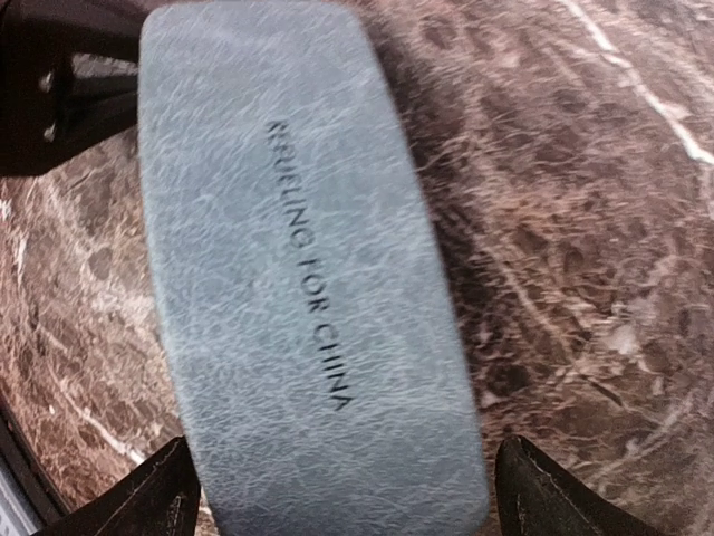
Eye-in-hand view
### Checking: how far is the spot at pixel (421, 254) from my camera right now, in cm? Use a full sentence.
The spot at pixel (421, 254) has a depth from the camera of 8.7 centimeters.

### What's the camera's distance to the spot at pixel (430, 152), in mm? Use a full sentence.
Seen from the camera, the spot at pixel (430, 152) lies at a depth of 125 millimeters.

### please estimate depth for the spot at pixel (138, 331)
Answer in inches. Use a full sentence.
The z-distance from the camera to the spot at pixel (138, 331) is 5.6 inches.

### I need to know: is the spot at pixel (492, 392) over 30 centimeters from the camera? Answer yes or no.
no

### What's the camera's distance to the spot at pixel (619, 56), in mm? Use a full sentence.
The spot at pixel (619, 56) has a depth from the camera of 112 millimeters.

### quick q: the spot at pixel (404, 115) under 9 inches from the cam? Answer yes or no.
yes

